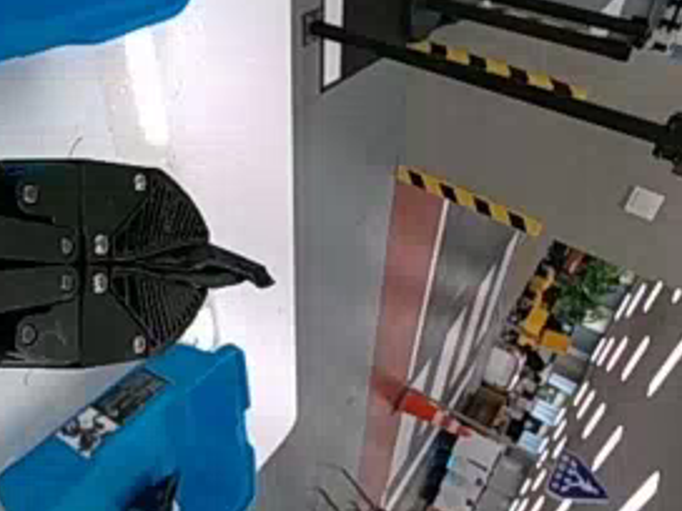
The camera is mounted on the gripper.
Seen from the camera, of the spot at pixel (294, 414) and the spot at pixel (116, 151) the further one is the spot at pixel (294, 414).
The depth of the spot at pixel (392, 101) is 2.50 m.
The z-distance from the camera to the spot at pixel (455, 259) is 4.75 m.
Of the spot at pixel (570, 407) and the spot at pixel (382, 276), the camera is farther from the spot at pixel (570, 407).
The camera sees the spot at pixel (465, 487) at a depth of 8.82 m.
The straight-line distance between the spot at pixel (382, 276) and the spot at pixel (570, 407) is 7.86 m.
